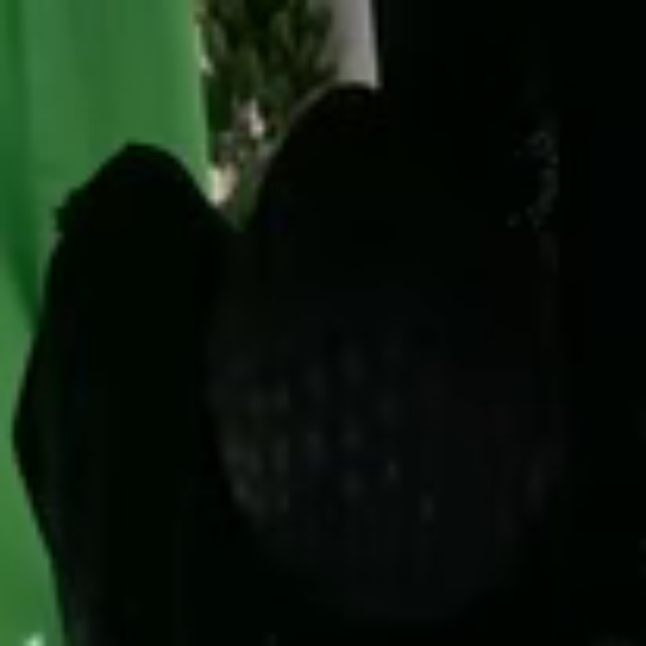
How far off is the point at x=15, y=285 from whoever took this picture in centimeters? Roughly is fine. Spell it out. One hundred twenty-two centimetres.
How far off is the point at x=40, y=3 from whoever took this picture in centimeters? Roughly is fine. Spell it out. One hundred twenty-three centimetres.
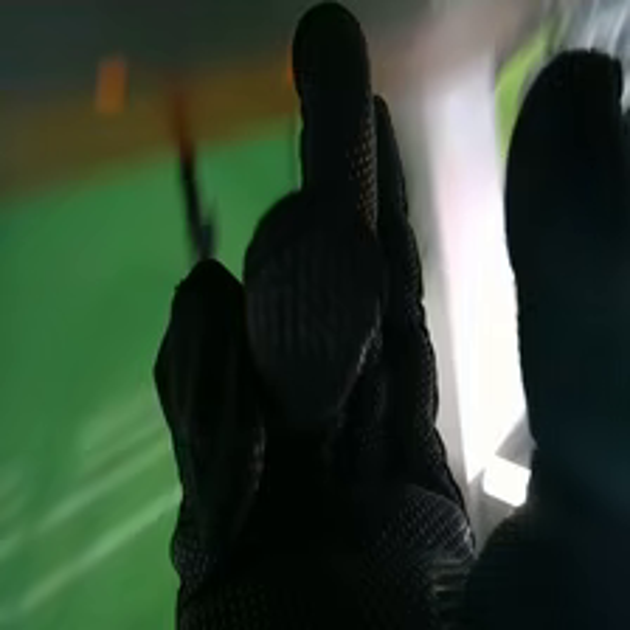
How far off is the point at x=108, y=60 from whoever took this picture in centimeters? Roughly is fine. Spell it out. Twenty-one centimetres.
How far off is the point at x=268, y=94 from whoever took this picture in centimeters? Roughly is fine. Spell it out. Thirty-two centimetres.
